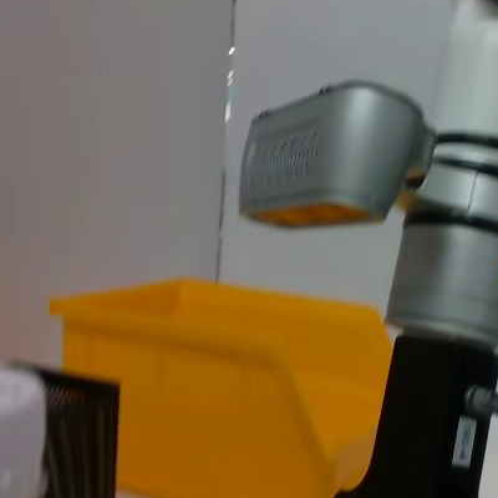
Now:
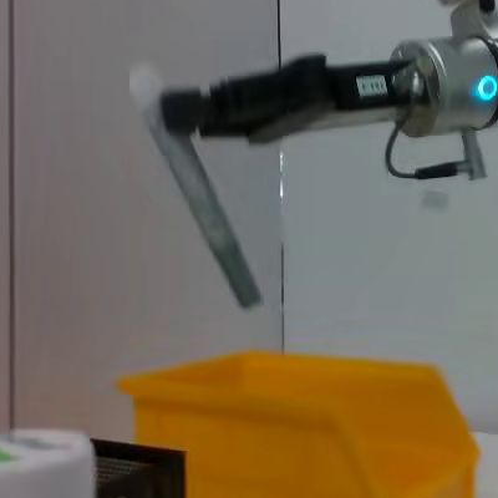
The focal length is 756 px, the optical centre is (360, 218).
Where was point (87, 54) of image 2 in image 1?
out of view
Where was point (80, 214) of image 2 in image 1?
[33, 73]
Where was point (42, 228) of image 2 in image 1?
out of view
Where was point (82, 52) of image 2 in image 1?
out of view
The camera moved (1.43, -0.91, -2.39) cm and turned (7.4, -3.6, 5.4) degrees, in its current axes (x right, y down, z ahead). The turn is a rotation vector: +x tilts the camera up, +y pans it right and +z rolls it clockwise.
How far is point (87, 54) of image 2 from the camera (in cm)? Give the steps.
Match in image 1: out of view, so can't triangulate
Estimated depth: about 69.9 cm
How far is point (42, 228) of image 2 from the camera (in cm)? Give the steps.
Match in image 1: out of view, so can't triangulate
Estimated depth: about 63.6 cm
